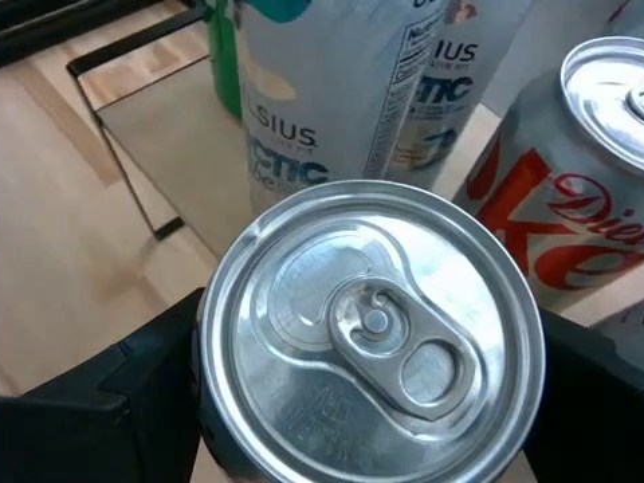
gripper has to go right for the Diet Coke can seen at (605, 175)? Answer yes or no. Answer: yes
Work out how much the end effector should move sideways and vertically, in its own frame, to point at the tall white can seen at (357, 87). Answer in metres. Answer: left: 0.002 metres, up: 0.052 metres
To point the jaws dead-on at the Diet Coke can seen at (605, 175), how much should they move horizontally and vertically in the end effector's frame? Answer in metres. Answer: right: 0.063 metres, up: 0.032 metres
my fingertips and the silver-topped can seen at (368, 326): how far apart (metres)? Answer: approximately 0.040 metres
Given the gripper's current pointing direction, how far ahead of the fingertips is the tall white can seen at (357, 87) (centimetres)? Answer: approximately 1.9 centimetres
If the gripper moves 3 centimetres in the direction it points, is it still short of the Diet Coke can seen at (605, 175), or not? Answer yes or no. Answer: no
